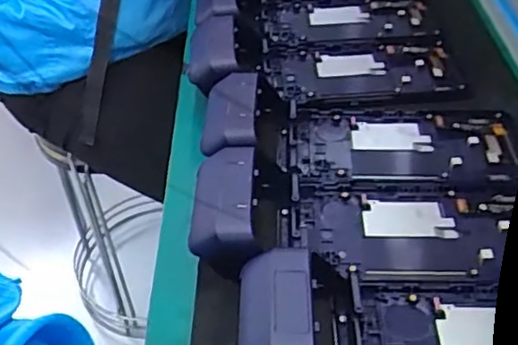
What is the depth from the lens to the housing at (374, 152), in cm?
43.9
